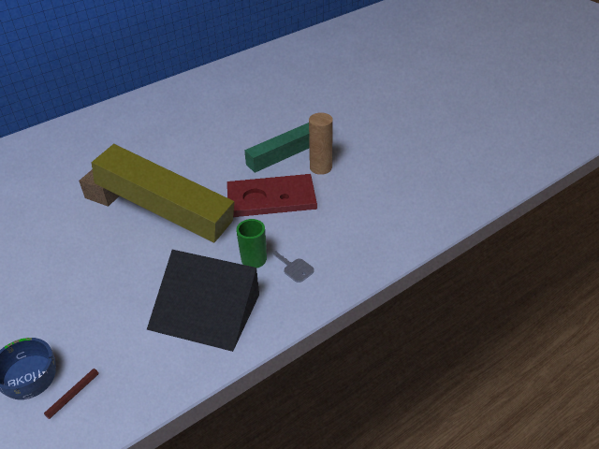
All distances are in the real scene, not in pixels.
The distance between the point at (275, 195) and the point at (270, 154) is 74 millimeters.
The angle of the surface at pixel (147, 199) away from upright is 0°.
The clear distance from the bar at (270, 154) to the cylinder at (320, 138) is 29 millimeters.
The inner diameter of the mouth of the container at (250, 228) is 26 millimeters.
